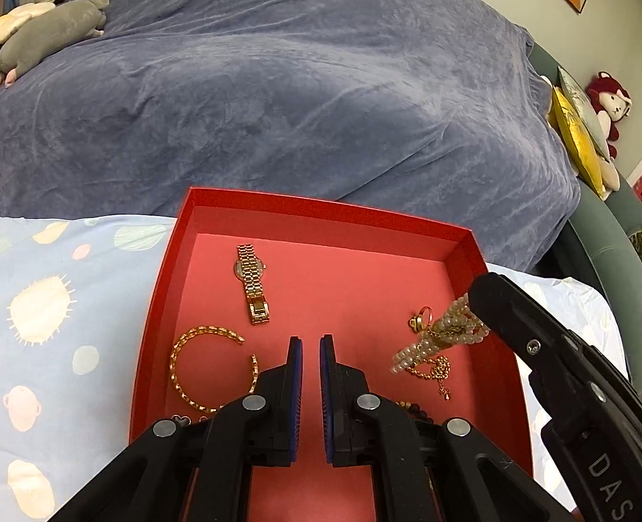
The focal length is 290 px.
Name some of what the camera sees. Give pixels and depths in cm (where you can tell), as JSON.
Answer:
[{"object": "red tray", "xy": [326, 211], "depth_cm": 21.6}, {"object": "gold watch", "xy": [253, 283], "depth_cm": 20.3}, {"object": "pearl strand", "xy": [440, 341]}]

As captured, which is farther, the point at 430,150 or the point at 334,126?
the point at 430,150

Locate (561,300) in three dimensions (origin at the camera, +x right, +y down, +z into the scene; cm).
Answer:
(35.6, 5.3, 31.4)

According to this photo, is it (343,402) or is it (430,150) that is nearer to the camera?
(343,402)

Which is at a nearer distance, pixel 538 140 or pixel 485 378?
pixel 485 378

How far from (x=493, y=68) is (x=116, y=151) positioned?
4.260ft

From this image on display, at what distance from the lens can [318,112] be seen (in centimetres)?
54.3

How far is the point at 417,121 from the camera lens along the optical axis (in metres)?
0.584

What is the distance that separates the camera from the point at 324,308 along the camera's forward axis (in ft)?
0.699

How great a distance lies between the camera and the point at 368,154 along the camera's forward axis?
609 millimetres

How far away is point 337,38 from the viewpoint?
0.683 m

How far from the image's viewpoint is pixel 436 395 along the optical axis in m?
0.191

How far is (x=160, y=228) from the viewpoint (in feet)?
0.708

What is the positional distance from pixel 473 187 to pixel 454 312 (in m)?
0.702

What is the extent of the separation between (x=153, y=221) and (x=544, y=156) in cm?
110.5

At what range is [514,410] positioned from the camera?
0.502 ft

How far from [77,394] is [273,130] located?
56.2cm

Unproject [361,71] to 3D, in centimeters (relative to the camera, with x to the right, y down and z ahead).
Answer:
(9.9, -45.4, 58.4)
